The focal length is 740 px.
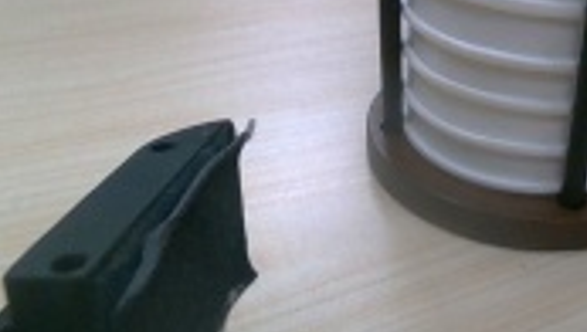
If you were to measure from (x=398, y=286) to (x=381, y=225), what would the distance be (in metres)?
0.03

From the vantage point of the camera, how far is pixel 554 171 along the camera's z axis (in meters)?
0.20

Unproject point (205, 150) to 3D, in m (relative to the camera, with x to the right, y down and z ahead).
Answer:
(-0.010, -0.002, 0.094)

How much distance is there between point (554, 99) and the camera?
18.4 cm

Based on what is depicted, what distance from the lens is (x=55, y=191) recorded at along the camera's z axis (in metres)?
0.24

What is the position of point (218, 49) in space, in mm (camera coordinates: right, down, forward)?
(-30, -50, 320)

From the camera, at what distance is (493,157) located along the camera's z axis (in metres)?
0.20

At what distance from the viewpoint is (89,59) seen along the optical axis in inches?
12.45

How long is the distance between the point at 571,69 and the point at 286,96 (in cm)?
12.8

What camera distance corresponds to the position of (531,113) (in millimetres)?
189

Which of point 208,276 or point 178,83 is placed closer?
point 208,276

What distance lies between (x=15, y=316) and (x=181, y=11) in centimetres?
30.0

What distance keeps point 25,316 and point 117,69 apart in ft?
0.81

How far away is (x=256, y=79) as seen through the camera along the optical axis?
296mm

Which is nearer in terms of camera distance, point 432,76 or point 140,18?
point 432,76

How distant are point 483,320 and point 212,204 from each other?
0.362 feet

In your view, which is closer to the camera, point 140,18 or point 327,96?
point 327,96

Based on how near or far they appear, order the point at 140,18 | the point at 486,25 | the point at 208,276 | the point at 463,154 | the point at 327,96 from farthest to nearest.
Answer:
the point at 140,18 → the point at 327,96 → the point at 463,154 → the point at 486,25 → the point at 208,276

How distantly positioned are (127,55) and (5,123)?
2.39 inches

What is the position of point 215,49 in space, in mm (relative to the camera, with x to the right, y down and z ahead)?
(-31, -50, 320)

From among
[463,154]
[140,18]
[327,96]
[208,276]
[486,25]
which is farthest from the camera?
[140,18]

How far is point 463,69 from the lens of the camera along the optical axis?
193 mm

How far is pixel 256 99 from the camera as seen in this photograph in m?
0.28
